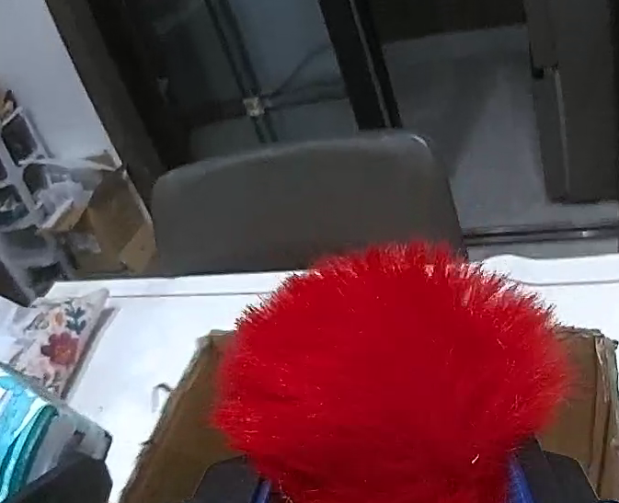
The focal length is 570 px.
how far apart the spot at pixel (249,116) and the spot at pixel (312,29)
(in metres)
about 0.35 m
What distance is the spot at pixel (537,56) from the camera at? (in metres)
about 1.39 m
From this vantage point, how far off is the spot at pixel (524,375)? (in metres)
about 0.10 m
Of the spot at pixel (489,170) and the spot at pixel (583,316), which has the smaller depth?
the spot at pixel (583,316)
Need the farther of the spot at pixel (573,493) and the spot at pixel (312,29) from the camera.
the spot at pixel (312,29)
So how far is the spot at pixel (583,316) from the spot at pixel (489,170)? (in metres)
about 1.63 m
